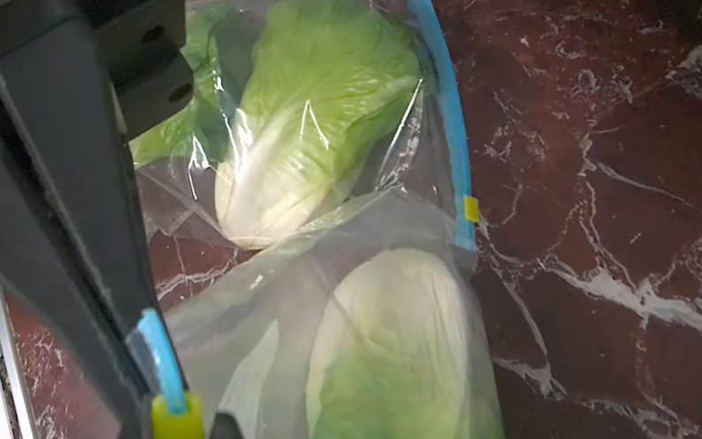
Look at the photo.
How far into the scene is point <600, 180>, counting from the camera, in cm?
44.7 centimetres.
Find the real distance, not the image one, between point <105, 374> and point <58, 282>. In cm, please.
1.7 centimetres.
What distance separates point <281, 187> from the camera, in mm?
395 millimetres.
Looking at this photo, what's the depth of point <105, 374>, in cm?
10.4 centimetres.
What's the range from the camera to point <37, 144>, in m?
0.098 metres.
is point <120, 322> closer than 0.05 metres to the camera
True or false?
False.
